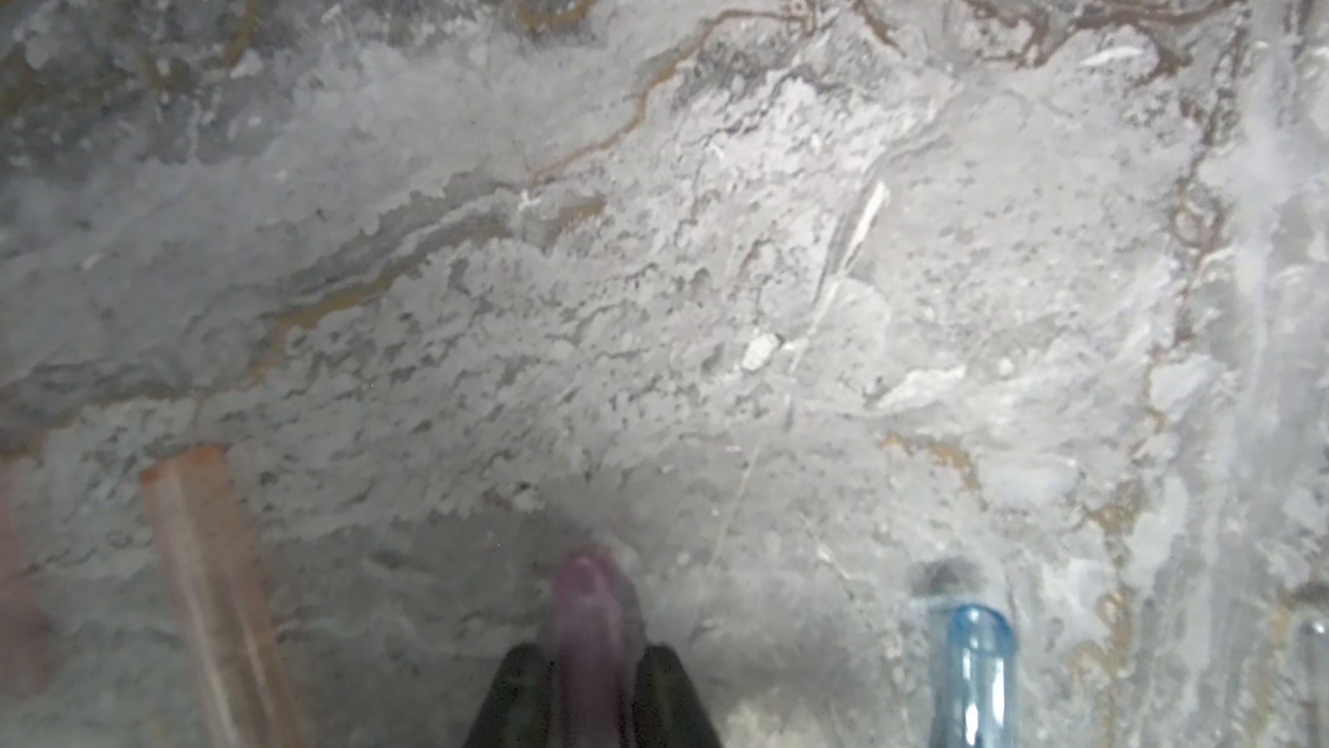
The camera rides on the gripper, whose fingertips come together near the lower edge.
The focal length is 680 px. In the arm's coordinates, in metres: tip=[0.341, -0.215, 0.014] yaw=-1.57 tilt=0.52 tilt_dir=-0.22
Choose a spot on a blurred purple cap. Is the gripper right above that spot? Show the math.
Blurred purple cap: pixel (587, 606)
Going straight down, the gripper lands at: (596, 693)
Offset right in the image ~ -0.001 m
Offset up in the image ~ 0.011 m
Image right, in the arm's axes = (cos(yaw), sin(yaw)) = (cos(-1.57), sin(-1.57)) = (0.001, -1.000)
Image up, in the arm's axes = (-sin(yaw), cos(yaw)) = (1.000, 0.001)
Move = offset right * image right + offset up * image up = -0.001 * (0.001, -1.000) + 0.011 * (1.000, 0.001) = (0.011, 0.001) m
New position = tip + move = (0.341, -0.215) + (0.011, 0.001) = (0.352, -0.214) m
Length of the move = sqrt(0.011**2 + 0.001**2) = 0.011 m
Lined up (within 0.02 m)? 0.011 < 0.02, so yes
